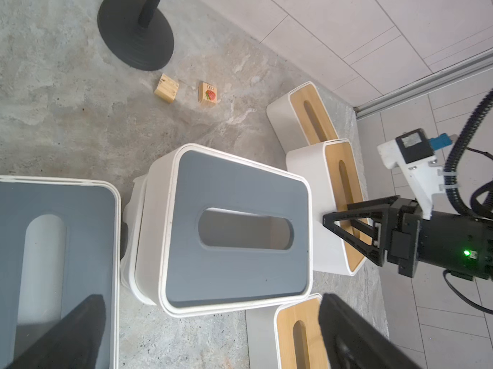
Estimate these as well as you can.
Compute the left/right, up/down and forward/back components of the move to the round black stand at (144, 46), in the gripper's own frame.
10.3 centimeters to the left / 7.5 centimeters up / 32.7 centimeters forward
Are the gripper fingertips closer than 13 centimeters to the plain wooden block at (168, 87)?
no
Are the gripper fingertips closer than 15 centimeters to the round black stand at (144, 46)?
no
